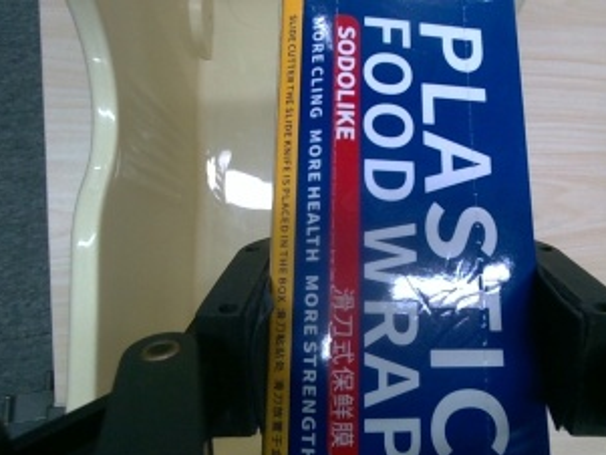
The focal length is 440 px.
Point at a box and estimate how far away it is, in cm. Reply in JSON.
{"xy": [405, 403], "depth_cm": 8.4}
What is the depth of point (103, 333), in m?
0.170
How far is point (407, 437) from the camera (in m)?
0.082
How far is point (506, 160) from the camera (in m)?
0.101
